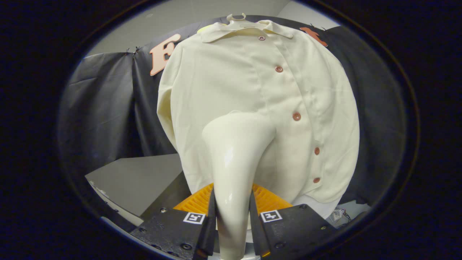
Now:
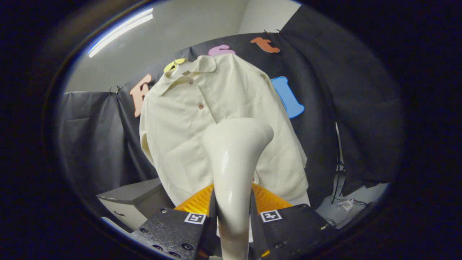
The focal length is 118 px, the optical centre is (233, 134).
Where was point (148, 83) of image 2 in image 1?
[174, 42]
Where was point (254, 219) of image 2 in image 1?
on the gripper
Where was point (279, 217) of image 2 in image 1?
on the gripper
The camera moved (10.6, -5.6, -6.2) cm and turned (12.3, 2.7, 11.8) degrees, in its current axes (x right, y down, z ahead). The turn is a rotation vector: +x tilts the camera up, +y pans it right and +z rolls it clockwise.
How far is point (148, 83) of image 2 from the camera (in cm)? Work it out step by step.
Same point in image 1: (174, 42)
Lens distortion: too large to triangulate
Estimated depth ≈ 61.3 cm
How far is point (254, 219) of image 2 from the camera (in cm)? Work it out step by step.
Same point in image 1: it moves with the camera, so can't triangulate
Estimated depth ≈ 6.4 cm
